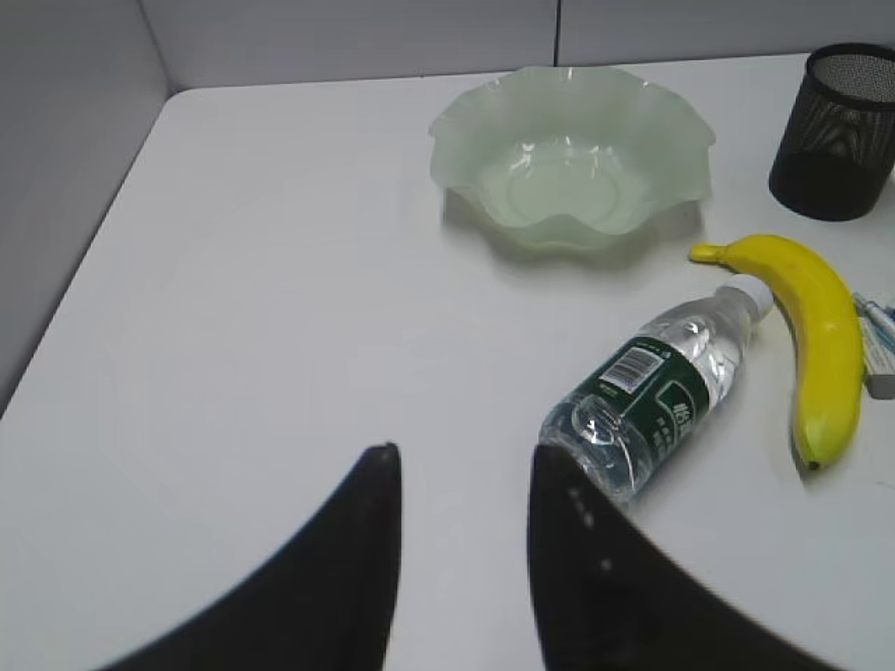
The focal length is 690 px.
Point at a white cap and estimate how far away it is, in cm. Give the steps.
Pixel: (750, 285)
Opposite edges: (735, 276), (770, 308)
Size in pixels = √((770 - 735)² + (308 - 276)²) = 47 px
Physical size ≈ 3.0 cm
Depth = focal length × physical size / size in pixels = 690 × 3.0 / 47 = 44.0 cm
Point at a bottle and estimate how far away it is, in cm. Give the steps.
Pixel: (625, 418)
Opposite edges: (627, 341), (706, 412)
Size in pixels = √((706 - 627)² + (412 - 341)²) = 106 px
Physical size ≈ 5.6 cm
Depth = focal length × physical size / size in pixels = 690 × 5.6 / 106 = 36.5 cm
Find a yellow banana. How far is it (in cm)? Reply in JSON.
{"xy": [808, 290], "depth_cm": 42.9}
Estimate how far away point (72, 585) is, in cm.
36.4
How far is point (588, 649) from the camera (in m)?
0.077
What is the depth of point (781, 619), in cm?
33.2
